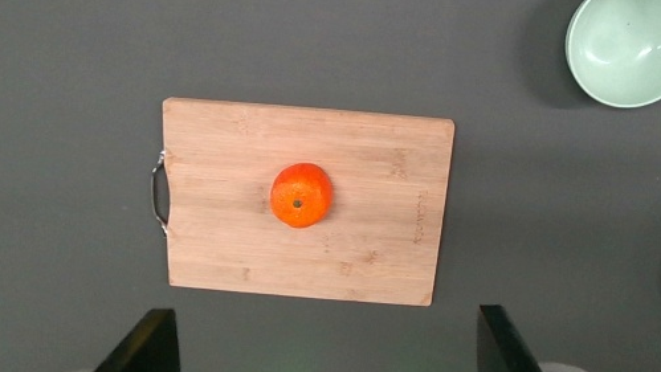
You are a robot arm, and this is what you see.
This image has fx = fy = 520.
Prompt: Tell me the width of the orange in the real world. Answer in cm. Reply in plain English.
Response: I'd estimate 6.6cm.

Prompt: Estimate the distance from the camera to the bowl. Answer in cm. Reply in plain English.
Response: 55.2cm.

Prompt: Width of the cutting board at (x=371, y=252) please. Answer in cm. Reply in plain English.
Response: I'd estimate 32.5cm.

